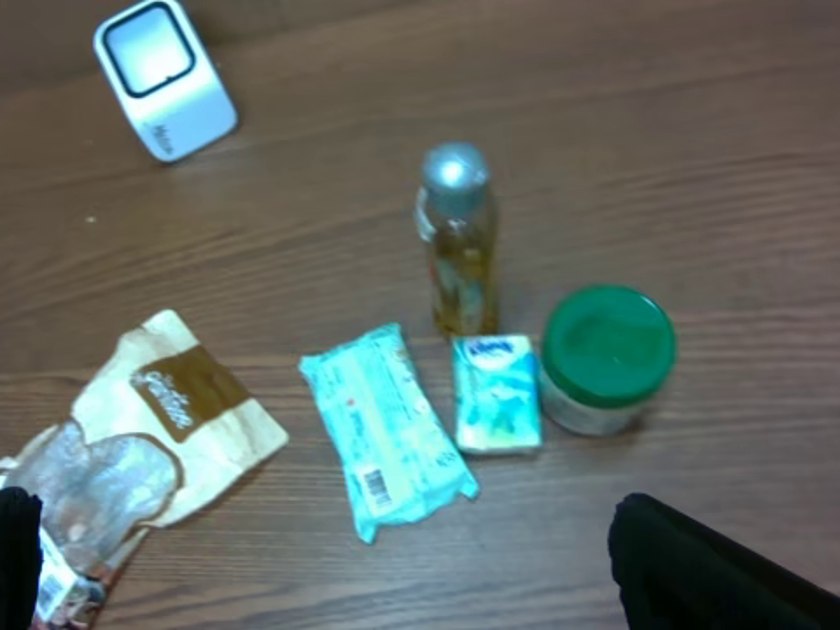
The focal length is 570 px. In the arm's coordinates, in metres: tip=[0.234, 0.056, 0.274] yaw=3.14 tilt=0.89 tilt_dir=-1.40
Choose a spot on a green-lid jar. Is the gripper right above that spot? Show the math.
Green-lid jar: pixel (608, 352)
Where the gripper would land: (438, 565)
Offset right in the picture: about 0.100 m
Offset up in the picture: about 0.100 m
Picture right, in the arm's axes = (cos(yaw), sin(yaw)) = (cos(3.14), sin(3.14)) = (-1.000, 0.002)
Picture up, in the arm's axes = (-sin(yaw), cos(yaw)) = (-0.002, -1.000)
Move = offset right * picture right + offset up * picture up = 0.100 * (-1.000, 0.002) + 0.100 * (-0.002, -1.000) = (-0.100, -0.100) m
Goal = tip + move = (0.234, 0.056) + (-0.100, -0.100) = (0.134, -0.044) m
Distance to move = sqrt((-0.100)^2 + (-0.100)^2) = 0.141 m
Lined up (within 0.02 m)? 0.141 >= 0.02, so no
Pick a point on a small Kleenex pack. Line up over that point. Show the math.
Small Kleenex pack: pixel (408, 475)
Where the gripper would land: (438, 565)
Offset right in the picture: about -0.014 m
Offset up in the picture: about 0.051 m
Picture right, in the arm's axes = (cos(yaw), sin(yaw)) = (cos(3.14), sin(3.14)) = (-1.000, 0.002)
Picture up, in the arm's axes = (-sin(yaw), cos(yaw)) = (-0.002, -1.000)
Move = offset right * picture right + offset up * picture up = -0.014 * (-1.000, 0.002) + 0.051 * (-0.002, -1.000) = (0.014, -0.051) m
Goal = tip + move = (0.234, 0.056) + (0.014, -0.051) = (0.248, 0.005) m
Distance to move = sqrt(0.014^2 + (-0.051)^2) = 0.053 m
Lined up before moving (within 0.02 m)? 0.053 >= 0.02, so no
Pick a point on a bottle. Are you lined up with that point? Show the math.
Bottle: pixel (455, 207)
Where the gripper would land: (438, 565)
Offset right in the picture: about 0.028 m
Offset up in the picture: about 0.159 m
Picture right, in the arm's axes = (cos(yaw), sin(yaw)) = (cos(3.14), sin(3.14)) = (-1.000, 0.002)
Picture up, in the arm's axes = (-sin(yaw), cos(yaw)) = (-0.002, -1.000)
Move = offset right * picture right + offset up * picture up = 0.028 * (-1.000, 0.002) + 0.159 * (-0.002, -1.000) = (-0.028, -0.159) m
Goal = tip + move = (0.234, 0.056) + (-0.028, -0.159) = (0.206, -0.103) m
Distance to move = sqrt((-0.028)^2 + (-0.159)^2) = 0.161 m
Lined up (within 0.02 m)? 0.161 >= 0.02, so no
